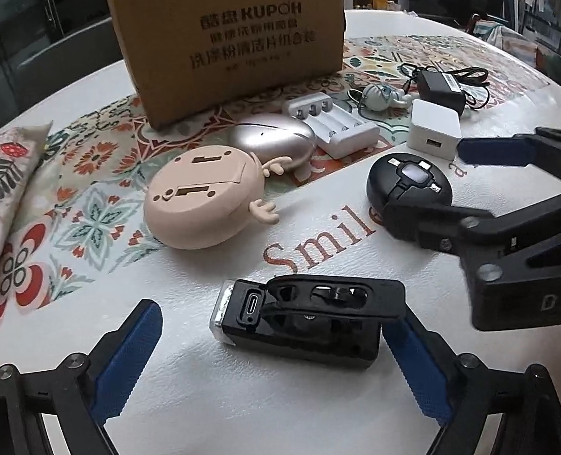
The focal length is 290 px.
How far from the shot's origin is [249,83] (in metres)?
0.250

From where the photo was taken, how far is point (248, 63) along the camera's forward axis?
233 mm

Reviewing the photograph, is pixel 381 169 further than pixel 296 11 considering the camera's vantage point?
No

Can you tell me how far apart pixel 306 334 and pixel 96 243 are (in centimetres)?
15.2

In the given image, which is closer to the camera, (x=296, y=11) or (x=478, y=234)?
(x=478, y=234)

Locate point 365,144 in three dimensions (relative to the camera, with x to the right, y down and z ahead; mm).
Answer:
(65, -63, 204)

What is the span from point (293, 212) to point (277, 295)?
0.268ft

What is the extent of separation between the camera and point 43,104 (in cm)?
40.5

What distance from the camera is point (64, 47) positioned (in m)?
0.437

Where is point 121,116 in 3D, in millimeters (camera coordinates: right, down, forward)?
(-186, -130, 279)

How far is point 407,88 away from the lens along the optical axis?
0.261 m

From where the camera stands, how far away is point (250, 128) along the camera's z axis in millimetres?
182

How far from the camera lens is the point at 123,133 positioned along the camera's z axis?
0.251 meters

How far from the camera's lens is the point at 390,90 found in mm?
227

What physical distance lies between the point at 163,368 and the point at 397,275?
127mm

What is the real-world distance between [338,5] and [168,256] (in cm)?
28.1

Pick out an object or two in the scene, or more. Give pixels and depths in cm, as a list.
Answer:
- bench [275,418]: 10.2 cm
- black rectangular gadget [303,325]: 10.2 cm
- reel [409,181]: 14.5 cm

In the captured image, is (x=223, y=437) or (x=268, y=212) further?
(x=268, y=212)
